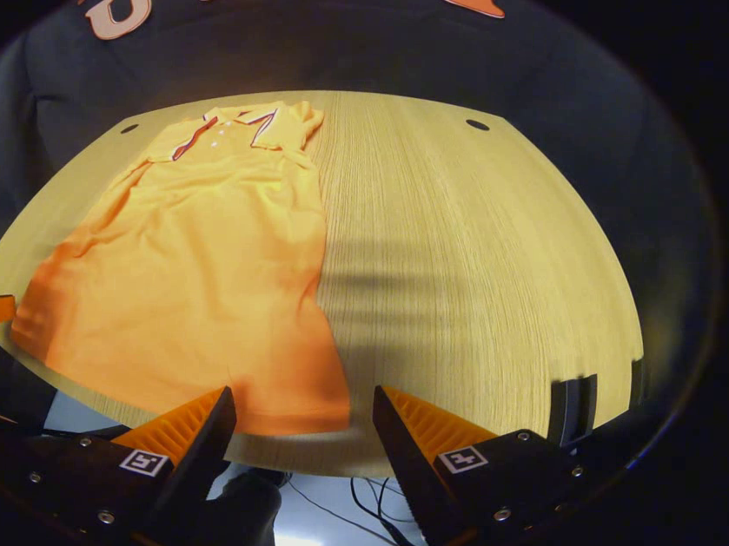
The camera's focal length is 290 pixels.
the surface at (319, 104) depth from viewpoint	46.4 cm.
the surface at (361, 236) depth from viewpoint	24.1 cm.
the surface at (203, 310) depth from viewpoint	17.3 cm.
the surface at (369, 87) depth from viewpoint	52.7 cm.
